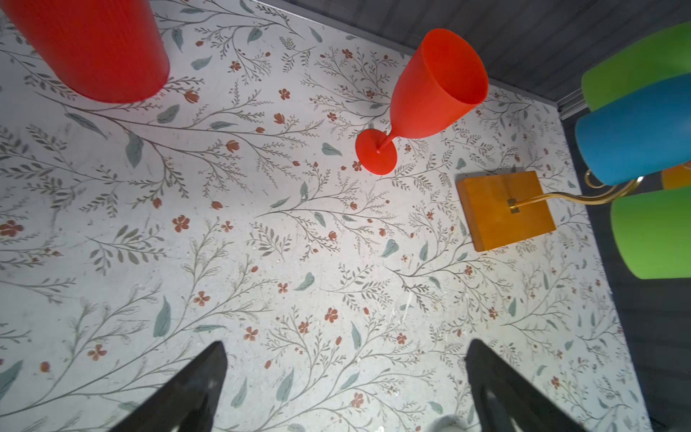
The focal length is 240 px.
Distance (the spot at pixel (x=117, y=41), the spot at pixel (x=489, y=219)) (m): 0.518
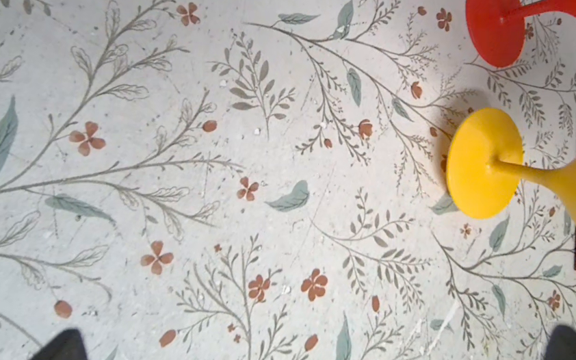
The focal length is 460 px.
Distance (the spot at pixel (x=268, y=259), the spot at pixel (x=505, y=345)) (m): 0.219
